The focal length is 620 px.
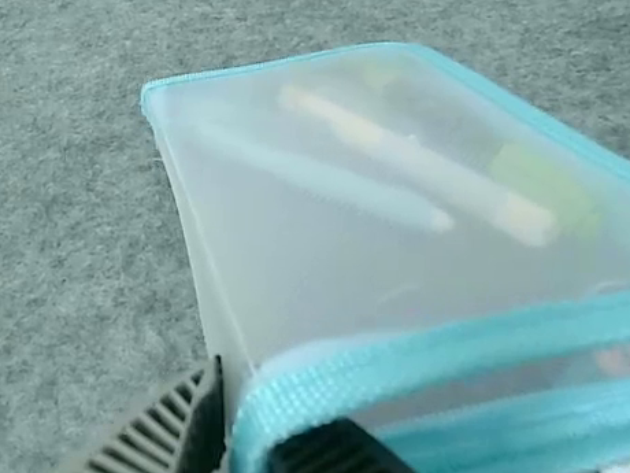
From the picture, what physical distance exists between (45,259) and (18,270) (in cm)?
1.1

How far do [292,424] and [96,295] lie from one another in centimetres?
15.5

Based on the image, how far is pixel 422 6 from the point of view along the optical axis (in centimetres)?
31.6

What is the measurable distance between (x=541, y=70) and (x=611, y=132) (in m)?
0.044

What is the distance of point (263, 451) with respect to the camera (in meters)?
0.096

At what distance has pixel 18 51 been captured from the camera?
0.328 meters

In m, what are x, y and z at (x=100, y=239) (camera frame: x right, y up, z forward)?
(-0.086, -0.001, 0.245)

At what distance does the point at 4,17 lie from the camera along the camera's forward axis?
34.9cm

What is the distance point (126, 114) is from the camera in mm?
289

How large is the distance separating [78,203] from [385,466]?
20.7cm

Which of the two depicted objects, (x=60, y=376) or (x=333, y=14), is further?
(x=333, y=14)

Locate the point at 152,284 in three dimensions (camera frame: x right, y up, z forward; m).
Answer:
(-0.061, -0.018, 0.230)

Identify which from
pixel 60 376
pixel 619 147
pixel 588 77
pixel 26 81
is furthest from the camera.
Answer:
pixel 26 81

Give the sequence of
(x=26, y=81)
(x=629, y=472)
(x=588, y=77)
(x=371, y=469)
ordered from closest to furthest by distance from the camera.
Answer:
1. (x=371, y=469)
2. (x=629, y=472)
3. (x=588, y=77)
4. (x=26, y=81)

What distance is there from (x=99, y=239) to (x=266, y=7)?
158 millimetres

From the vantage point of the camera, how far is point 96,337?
8.58 inches

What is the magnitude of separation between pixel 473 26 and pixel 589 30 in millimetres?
51

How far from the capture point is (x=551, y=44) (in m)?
0.289

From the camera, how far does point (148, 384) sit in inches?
8.06

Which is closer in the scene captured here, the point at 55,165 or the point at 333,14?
the point at 55,165

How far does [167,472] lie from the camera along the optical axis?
0.089 meters

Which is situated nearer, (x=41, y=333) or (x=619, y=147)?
(x=41, y=333)

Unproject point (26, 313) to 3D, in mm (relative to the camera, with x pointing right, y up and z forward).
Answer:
(-108, -29, 227)
